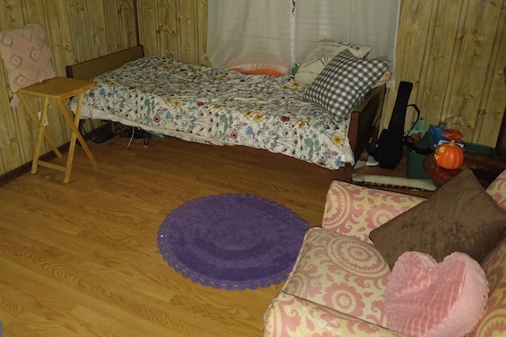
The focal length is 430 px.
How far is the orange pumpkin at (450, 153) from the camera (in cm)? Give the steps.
Edge pixels: (433, 155), (463, 155)
True span ≈ 16.7 cm
Span in the image = 463 − 433 = 30 px
Distance from the camera = focal length × true span / span in the image = 430 × 16.7 / 30 = 239.4 cm
